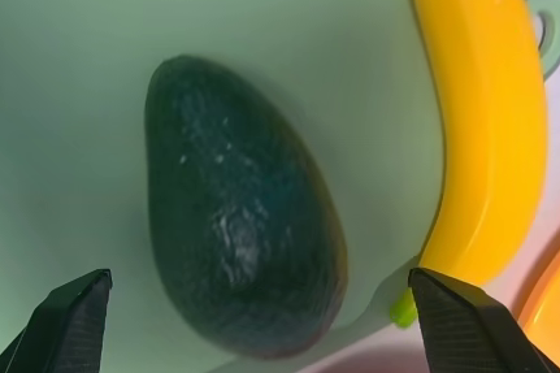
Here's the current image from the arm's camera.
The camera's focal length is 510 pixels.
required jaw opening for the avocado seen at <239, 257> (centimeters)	5.6
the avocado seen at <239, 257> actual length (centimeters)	9.6
